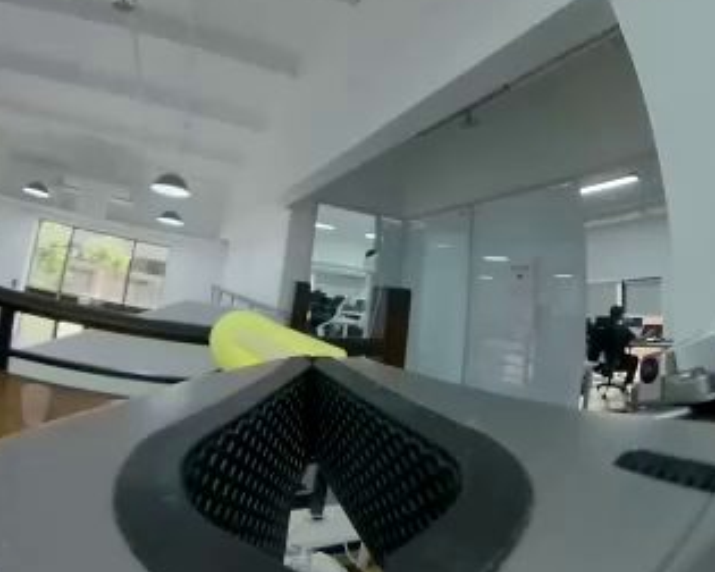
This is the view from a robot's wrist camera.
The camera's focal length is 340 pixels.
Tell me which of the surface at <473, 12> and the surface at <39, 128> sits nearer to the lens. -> surface at <473, 12>
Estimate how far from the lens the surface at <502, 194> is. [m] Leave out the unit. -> 3.43
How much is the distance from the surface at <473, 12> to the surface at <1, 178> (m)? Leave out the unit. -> 8.33
